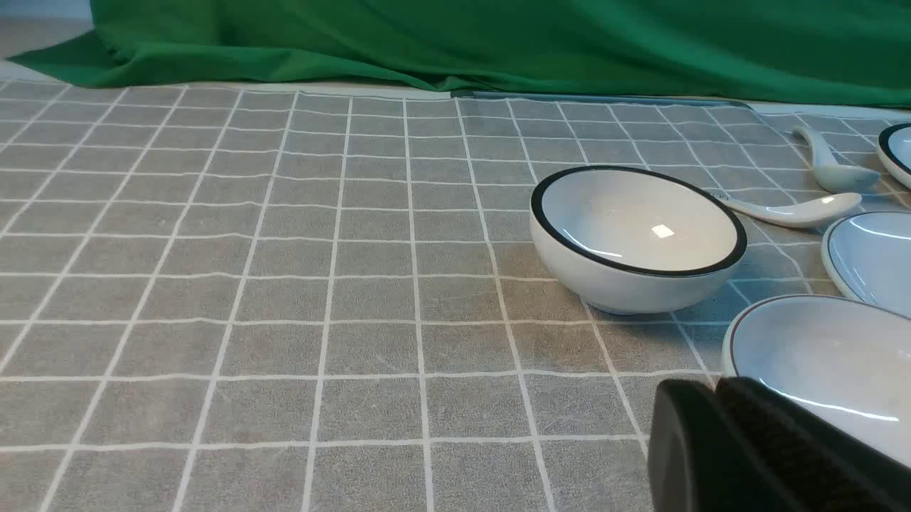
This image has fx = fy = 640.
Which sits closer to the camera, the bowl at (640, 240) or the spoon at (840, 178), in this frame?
The bowl.
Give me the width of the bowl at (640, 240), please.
10.8 cm.
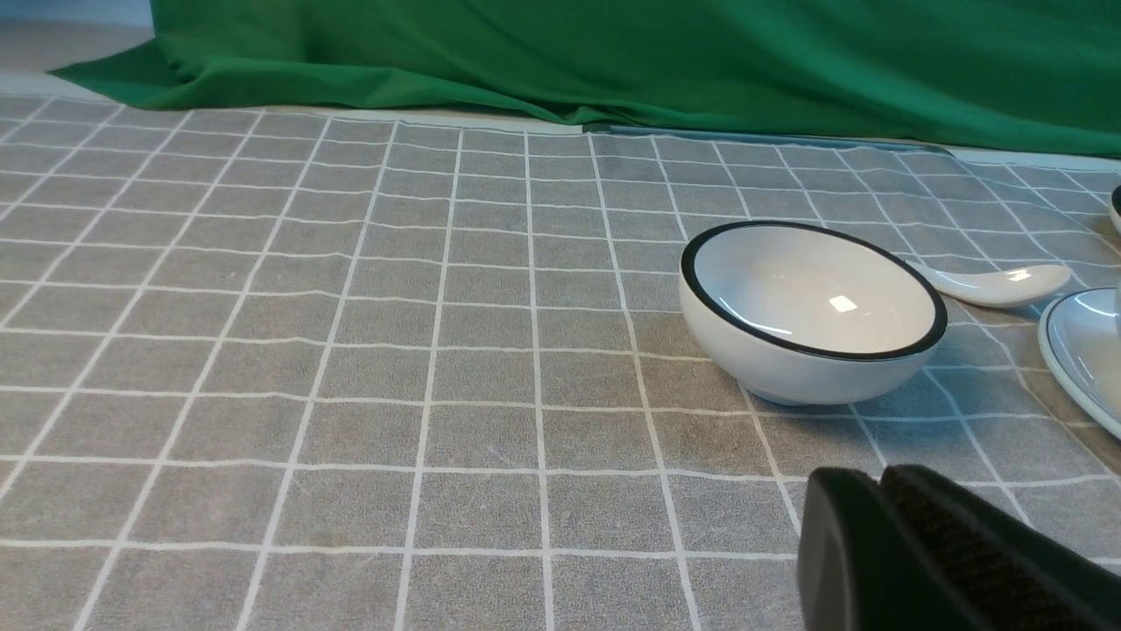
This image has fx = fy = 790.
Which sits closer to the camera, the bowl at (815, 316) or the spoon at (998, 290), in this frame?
The bowl.
